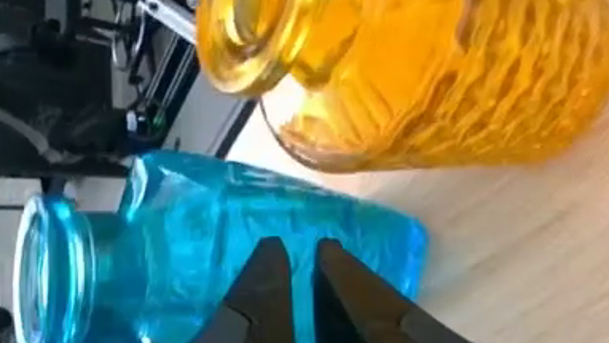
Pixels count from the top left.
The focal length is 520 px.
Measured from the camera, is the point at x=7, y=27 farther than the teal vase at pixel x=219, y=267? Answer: Yes.
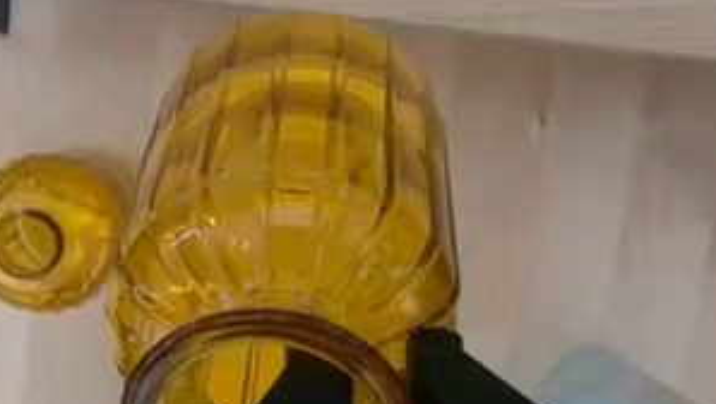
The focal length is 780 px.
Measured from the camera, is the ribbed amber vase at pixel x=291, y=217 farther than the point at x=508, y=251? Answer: No.
